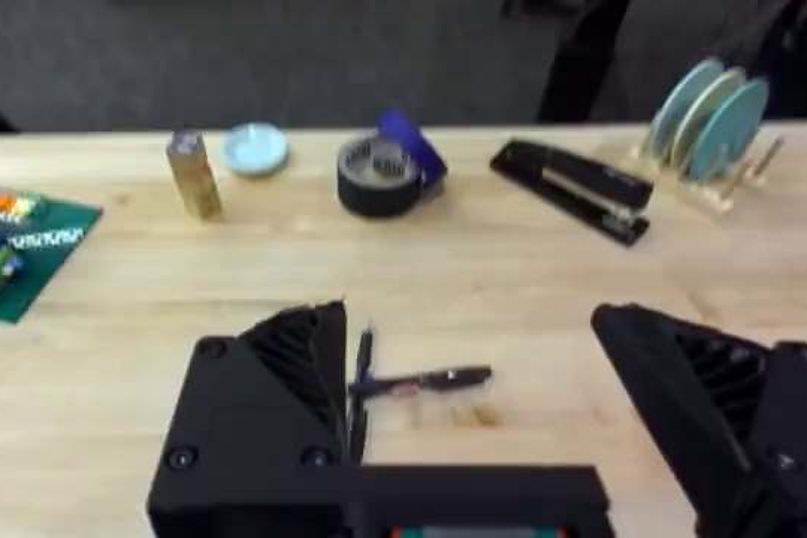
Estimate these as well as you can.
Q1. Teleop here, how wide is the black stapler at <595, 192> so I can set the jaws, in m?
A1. 0.059 meters.

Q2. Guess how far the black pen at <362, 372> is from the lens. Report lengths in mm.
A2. 470 millimeters.

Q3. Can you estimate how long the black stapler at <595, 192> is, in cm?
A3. 17.2 centimeters.

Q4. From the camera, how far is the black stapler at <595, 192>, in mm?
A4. 564 millimeters.

